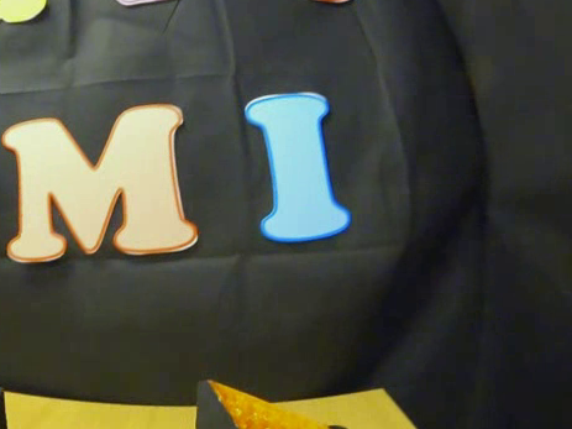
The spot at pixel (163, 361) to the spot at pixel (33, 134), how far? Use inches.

21.2 inches

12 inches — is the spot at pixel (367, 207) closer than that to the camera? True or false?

false

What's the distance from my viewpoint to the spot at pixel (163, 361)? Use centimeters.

65.5 centimeters

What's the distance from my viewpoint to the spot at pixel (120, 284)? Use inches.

25.4 inches

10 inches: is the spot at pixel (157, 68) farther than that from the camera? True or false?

true

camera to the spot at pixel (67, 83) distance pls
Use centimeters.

65.7 centimeters

